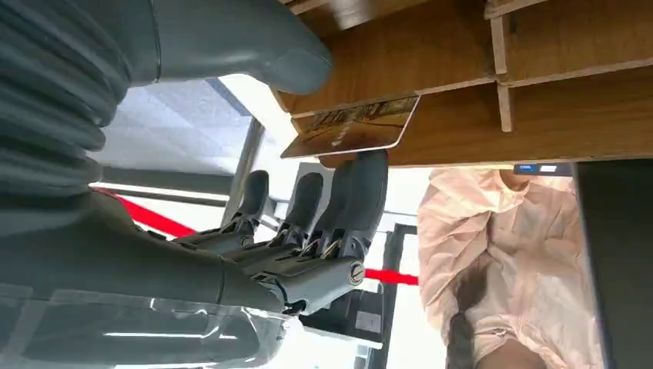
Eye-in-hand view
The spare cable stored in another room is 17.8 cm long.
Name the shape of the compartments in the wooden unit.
Rectangular
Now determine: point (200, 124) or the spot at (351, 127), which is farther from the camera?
Point (200, 124)
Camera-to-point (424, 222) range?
~789 millimetres
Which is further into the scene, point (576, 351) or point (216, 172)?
Point (216, 172)
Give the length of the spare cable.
17.8 cm
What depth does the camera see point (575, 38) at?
~114 millimetres
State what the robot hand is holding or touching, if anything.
It appears to be touching or holding a thin, flat card with a yellow-brown printed picture.
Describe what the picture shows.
A dark robotic hand with jointed fingers is reaching beside a wooden unit with compartments, with a bright room and crumpled light pinkish material in view.
